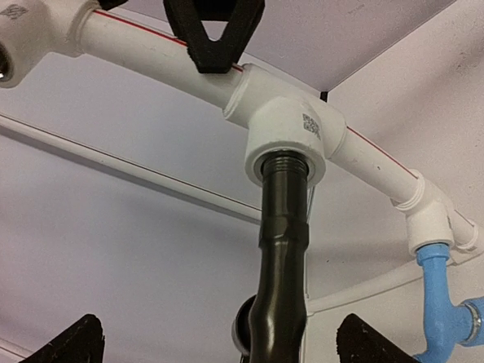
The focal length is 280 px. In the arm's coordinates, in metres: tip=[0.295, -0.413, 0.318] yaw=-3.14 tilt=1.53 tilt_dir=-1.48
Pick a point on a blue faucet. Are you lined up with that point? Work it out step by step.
Blue faucet: pixel (442, 330)
Going straight down, the gripper lands at: (428, 353)
Gap right in the image ≈ 0.017 m
Gap up in the image ≈ 0.006 m
Image right, in the arm's axes = (cos(yaw), sin(yaw)) = (cos(-3.14), sin(-3.14)) = (-1.000, -0.002)
Image up, in the arm's axes = (-sin(yaw), cos(yaw)) = (0.002, -1.000)
Move = gap right × image right + gap up × image up = 0.017 × (-1.000, -0.002) + 0.006 × (0.002, -1.000) = (-0.017, -0.006) m
Target = tip + move = (0.295, -0.413) + (-0.017, -0.006) = (0.278, -0.419) m
Distance to move = √((-0.017)² + (-0.006)²) = 0.018 m
Lined up (within 0.02 m)? 0.018 < 0.02, so yes
